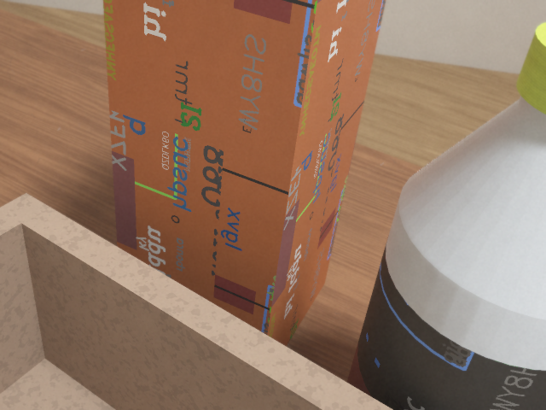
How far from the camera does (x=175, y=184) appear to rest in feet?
0.72

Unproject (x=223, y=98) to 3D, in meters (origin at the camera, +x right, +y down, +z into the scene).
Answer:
(-0.015, -0.032, 0.193)

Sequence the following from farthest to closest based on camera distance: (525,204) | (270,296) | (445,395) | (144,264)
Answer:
(270,296) > (144,264) > (445,395) > (525,204)

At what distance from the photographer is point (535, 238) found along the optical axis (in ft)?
0.47

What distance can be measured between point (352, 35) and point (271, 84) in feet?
0.13

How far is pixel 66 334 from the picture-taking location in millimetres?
240

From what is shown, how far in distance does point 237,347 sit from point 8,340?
10.3 centimetres

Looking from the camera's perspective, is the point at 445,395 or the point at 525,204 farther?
the point at 445,395

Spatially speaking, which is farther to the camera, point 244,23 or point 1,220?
point 1,220

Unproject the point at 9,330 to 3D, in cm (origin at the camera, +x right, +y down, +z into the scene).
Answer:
(-9.7, 4.6, 23.6)

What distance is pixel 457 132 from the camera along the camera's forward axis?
2036 millimetres

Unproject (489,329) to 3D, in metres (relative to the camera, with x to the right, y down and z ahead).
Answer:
(0.052, 0.030, 0.153)

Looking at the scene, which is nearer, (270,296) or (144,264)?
(144,264)

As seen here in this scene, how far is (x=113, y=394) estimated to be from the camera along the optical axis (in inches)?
9.51

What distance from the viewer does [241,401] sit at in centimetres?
19.3

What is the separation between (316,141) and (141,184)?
0.07 meters

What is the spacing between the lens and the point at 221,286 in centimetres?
23.9

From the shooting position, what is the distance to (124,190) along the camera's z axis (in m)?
0.23

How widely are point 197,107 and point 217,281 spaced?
2.78 inches

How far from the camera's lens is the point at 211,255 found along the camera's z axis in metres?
0.23

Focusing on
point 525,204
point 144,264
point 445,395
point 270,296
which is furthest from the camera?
point 270,296

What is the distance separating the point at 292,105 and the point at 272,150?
0.02 m

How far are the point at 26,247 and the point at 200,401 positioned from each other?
0.08 meters
